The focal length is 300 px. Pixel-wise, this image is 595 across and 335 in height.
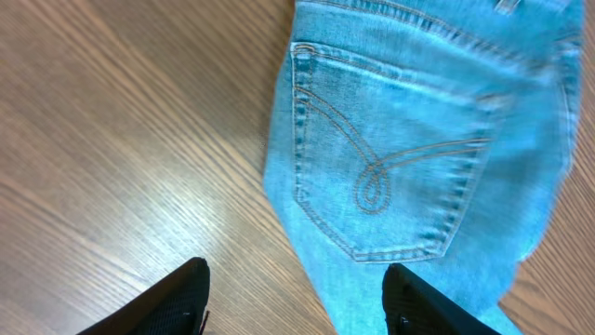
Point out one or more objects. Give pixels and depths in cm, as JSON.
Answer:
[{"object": "back pocket", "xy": [391, 167], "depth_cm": 26.8}]

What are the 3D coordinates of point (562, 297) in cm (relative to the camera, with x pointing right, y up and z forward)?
(27.9, -13.6, 31.6)

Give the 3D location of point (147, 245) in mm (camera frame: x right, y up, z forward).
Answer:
(-145, -74, 287)

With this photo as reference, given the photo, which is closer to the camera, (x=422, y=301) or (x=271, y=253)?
(x=422, y=301)

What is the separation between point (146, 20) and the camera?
0.23 meters

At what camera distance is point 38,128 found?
25.1cm

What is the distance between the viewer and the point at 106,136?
0.835 ft

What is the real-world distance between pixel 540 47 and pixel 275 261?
29.2 cm

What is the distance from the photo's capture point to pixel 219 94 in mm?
246

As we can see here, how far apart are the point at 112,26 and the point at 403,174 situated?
265 mm

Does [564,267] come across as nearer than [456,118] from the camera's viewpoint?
No

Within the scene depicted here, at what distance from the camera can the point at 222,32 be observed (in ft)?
0.76

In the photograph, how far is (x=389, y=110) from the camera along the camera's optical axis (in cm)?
25.2

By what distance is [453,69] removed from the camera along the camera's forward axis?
0.799 ft

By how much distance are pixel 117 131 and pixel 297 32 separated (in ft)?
0.56

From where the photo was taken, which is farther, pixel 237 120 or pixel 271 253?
pixel 271 253

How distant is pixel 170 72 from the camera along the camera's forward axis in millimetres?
240

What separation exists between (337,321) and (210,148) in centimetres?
22.2
